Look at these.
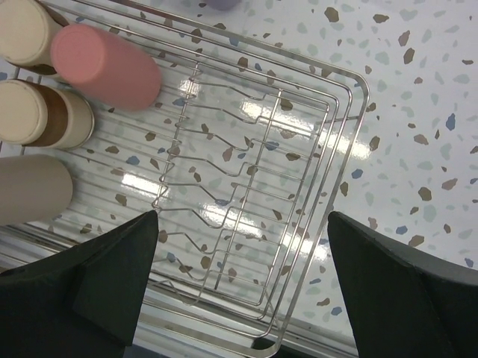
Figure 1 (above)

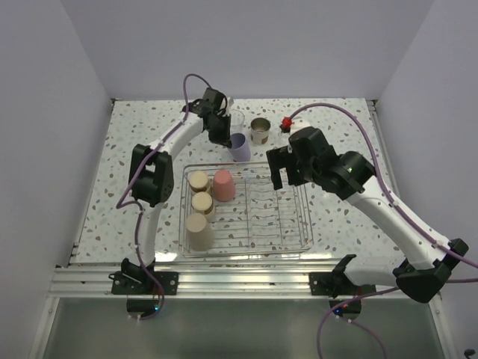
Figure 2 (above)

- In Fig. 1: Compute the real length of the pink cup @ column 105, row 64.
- 4.7 in
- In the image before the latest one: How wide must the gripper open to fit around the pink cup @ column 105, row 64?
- 2.6 in
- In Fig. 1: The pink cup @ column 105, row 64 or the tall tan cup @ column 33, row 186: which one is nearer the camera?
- The pink cup
